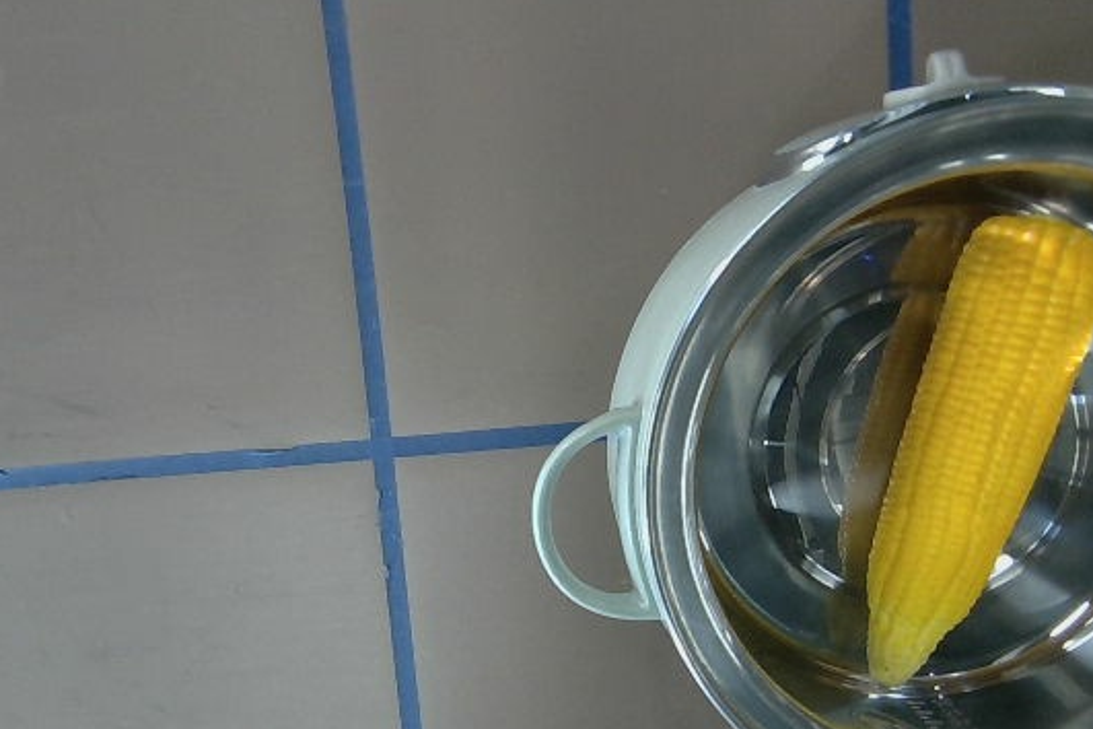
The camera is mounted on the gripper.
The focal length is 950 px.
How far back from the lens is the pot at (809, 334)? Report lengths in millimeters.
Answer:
383 millimeters
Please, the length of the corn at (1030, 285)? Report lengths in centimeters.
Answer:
17.9 centimeters
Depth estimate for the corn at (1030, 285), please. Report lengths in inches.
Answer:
12.8 inches
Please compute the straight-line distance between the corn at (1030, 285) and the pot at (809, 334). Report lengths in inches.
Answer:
3.2 inches
